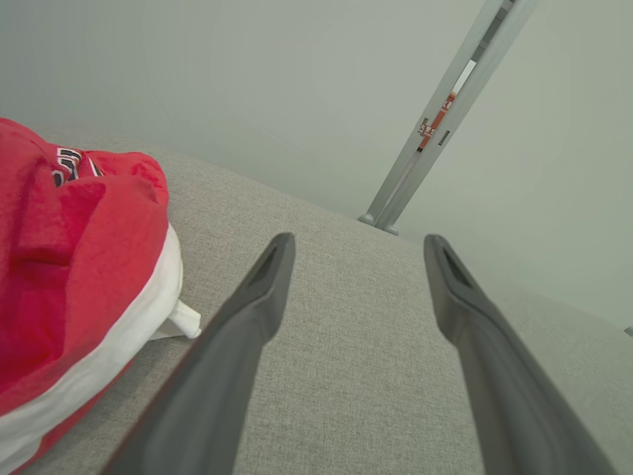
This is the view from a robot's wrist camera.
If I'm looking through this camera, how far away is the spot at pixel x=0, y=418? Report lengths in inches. Somewhere near 5.1 in.
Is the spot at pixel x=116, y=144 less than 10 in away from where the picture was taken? No.
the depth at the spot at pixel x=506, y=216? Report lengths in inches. The camera is 29.3 in from the spot at pixel x=506, y=216.
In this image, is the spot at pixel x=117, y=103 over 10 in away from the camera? Yes.
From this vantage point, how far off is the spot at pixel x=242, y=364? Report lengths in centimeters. Approximately 7.1 cm.
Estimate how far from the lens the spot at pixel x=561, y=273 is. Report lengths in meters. Estimated at 0.824 m.
